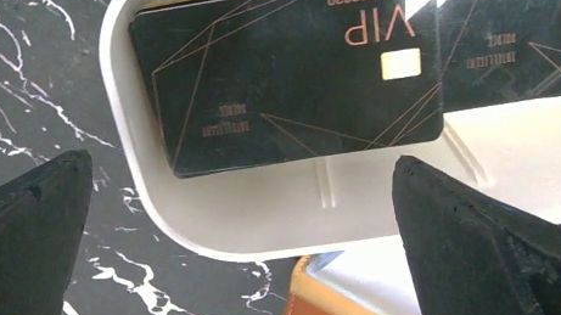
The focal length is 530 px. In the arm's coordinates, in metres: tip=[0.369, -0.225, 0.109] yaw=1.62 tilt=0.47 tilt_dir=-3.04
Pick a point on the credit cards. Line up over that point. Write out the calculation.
Credit cards: pixel (289, 74)
Going straight down, the gripper lands at: (240, 139)
Offset right in the image ≈ 0.014 m
Offset up in the image ≈ 0.022 m
Image right, in the arm's axes = (cos(yaw), sin(yaw)) = (cos(1.62), sin(1.62)) = (-0.049, 0.999)
Image up, in the arm's axes = (-sin(yaw), cos(yaw)) = (-0.999, -0.049)
Move = offset right × image right + offset up × image up = 0.014 × (-0.049, 0.999) + 0.022 × (-0.999, -0.049) = (-0.023, 0.013) m
Goal = tip + move = (0.369, -0.225) + (-0.023, 0.013) = (0.346, -0.212) m
Distance to move = √((-0.023)² + 0.013²) = 0.026 m
Lined up before moving (within 0.02 m)? 0.026 ≥ 0.02, so no
